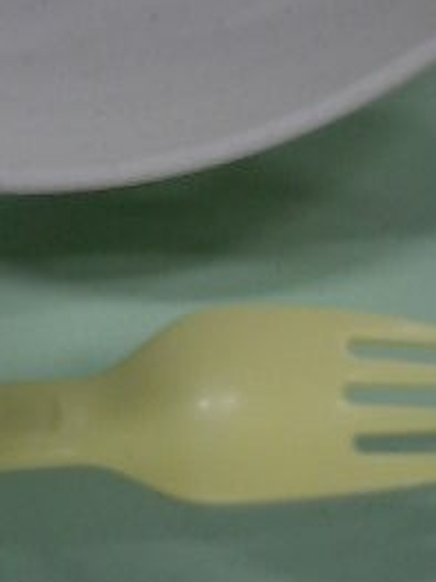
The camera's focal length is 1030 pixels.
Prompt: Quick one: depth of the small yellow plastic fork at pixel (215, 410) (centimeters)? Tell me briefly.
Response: Looks like 15.1 centimeters.

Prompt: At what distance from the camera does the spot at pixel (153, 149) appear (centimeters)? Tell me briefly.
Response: 14.4 centimeters, roughly.

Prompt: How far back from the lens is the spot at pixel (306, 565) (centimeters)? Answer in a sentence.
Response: The depth is 16.2 centimeters.

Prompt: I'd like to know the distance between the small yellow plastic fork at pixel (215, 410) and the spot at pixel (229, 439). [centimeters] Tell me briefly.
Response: ~0.5 centimeters

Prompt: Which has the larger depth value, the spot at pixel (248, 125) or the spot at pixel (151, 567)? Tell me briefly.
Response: the spot at pixel (151, 567)

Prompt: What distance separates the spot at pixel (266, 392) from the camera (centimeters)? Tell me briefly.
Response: Somewhere near 15.2 centimeters.

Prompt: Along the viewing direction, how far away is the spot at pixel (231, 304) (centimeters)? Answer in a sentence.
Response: The spot at pixel (231, 304) sits about 15.7 centimeters away.

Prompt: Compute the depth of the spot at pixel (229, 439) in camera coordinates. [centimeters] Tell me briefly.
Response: Estimated at 15.1 centimeters.

